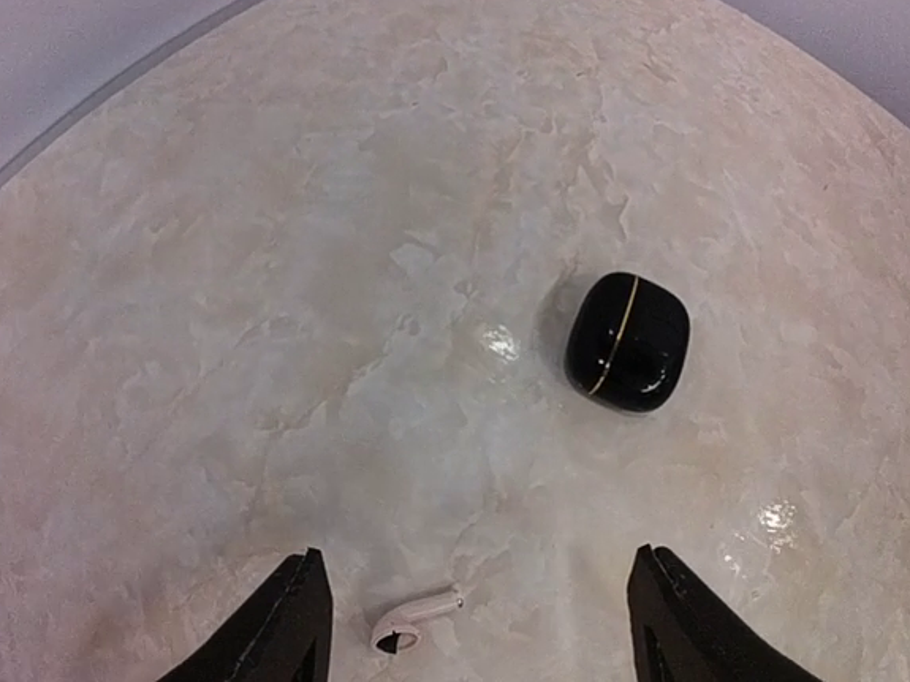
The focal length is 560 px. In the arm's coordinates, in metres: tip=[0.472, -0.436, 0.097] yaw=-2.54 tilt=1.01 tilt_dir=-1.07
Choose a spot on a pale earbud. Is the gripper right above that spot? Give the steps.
Pale earbud: at (394, 633)
Spot straight below the gripper: (442, 593)
Error right in the picture ≈ -0.015 m
Error up in the picture ≈ -0.014 m
Picture right, in the arm's axes = (cos(yaw), sin(yaw)) = (cos(-2.54), sin(-2.54)) = (-0.824, -0.566)
Picture up, in the arm's axes = (-sin(yaw), cos(yaw)) = (0.566, -0.824)
Move = error right × picture right + error up × picture up = -0.015 × (-0.824, -0.566) + (-0.014) × (0.566, -0.824) = (0.004, 0.020) m
Target = tip + move = (0.472, -0.436) + (0.004, 0.020) = (0.476, -0.416) m
Length of the move = √(0.004² + 0.020²) = 0.02040 m
Lined up (within 0.02 m)? 0.02040 ≥ 0.02, so no
